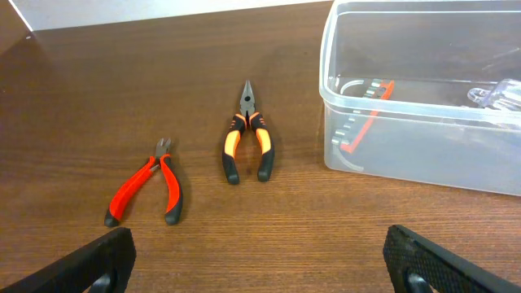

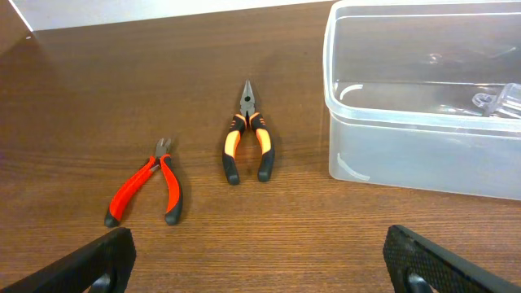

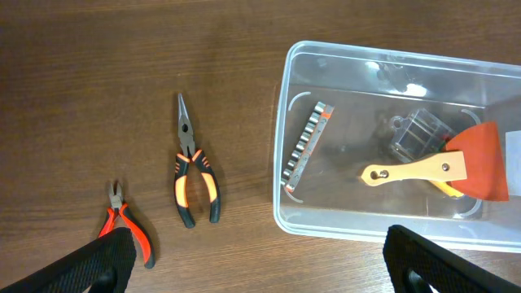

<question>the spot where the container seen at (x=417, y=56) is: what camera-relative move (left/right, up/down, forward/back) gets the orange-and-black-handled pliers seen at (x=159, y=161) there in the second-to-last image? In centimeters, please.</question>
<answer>29.9 cm to the right, then 12.6 cm up, then 3.2 cm forward</answer>
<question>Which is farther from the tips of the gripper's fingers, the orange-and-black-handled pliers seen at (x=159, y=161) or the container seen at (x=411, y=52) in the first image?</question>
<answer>the container</answer>
